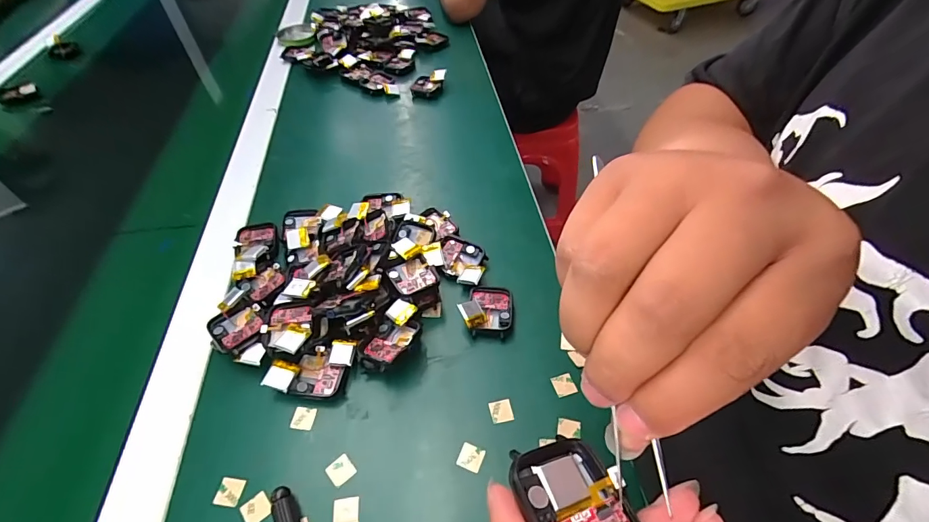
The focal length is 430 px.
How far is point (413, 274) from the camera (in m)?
0.349
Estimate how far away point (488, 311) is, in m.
0.341
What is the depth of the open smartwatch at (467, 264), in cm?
38.6
